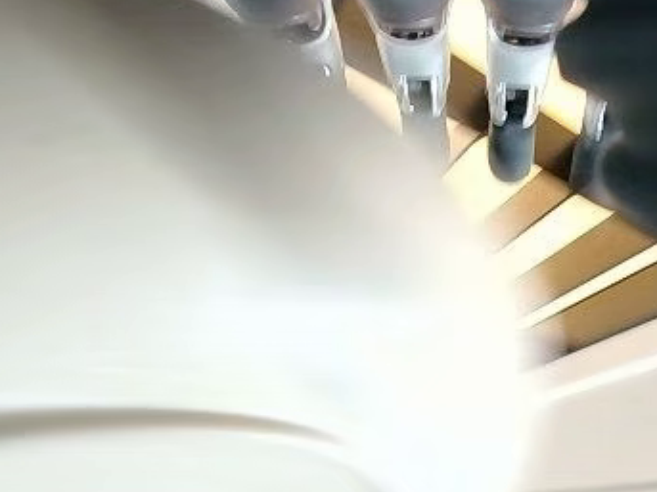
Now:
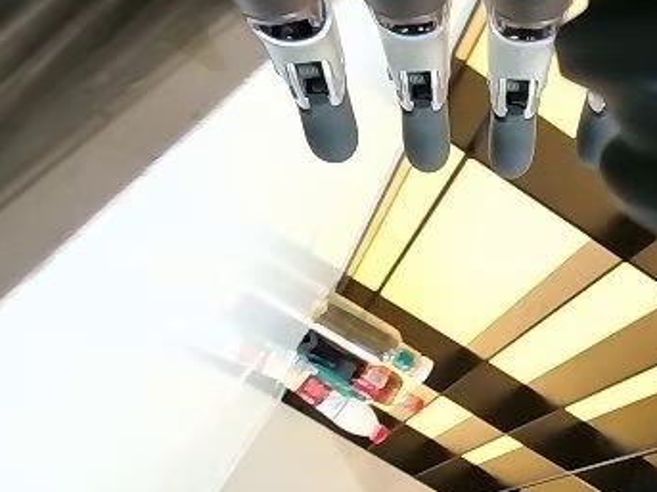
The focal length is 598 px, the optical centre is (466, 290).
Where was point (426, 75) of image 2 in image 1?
on the gripper
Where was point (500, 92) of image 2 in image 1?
on the gripper
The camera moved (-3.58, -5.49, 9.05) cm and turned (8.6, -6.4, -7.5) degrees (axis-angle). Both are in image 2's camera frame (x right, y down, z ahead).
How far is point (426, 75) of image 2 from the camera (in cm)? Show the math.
Match in image 1: it moves with the camera, so can't triangulate
Depth by eye ~ 15.3 cm
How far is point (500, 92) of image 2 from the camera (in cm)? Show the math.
Match in image 1: it moves with the camera, so can't triangulate
Depth by eye ~ 16.5 cm
